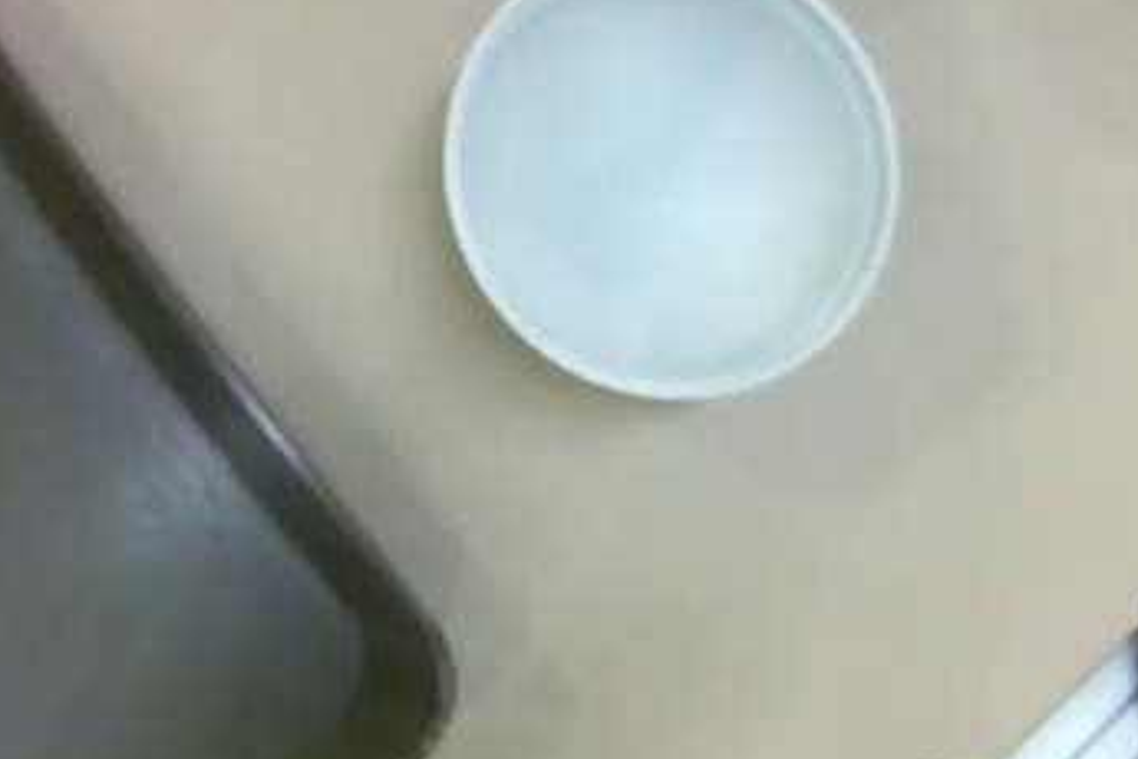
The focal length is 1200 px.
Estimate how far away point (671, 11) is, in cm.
29.7
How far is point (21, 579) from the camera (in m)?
0.287
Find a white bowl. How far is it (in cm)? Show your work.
Location: (667, 127)
Endpoints: (446, 168), (898, 168)
Span in pixels = 898 − 446 = 452 px
Physical span ≈ 11.6 cm
Depth = focal length × physical span / span in pixels = 1200 × 11.6 / 452 = 30.8 cm
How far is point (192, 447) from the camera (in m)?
0.293
